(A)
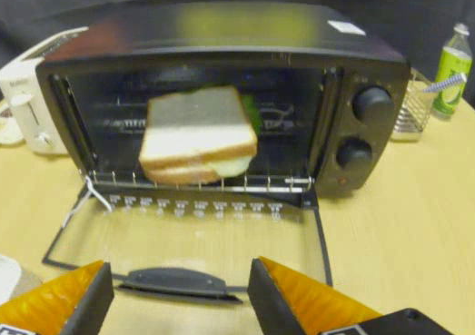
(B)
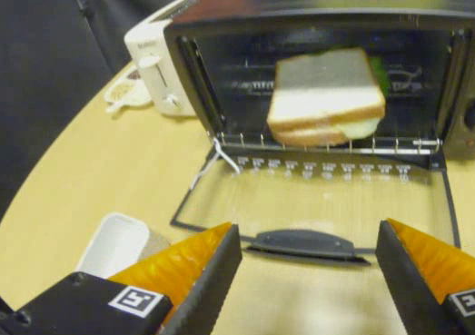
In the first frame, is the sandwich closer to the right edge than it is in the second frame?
no
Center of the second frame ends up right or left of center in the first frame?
left
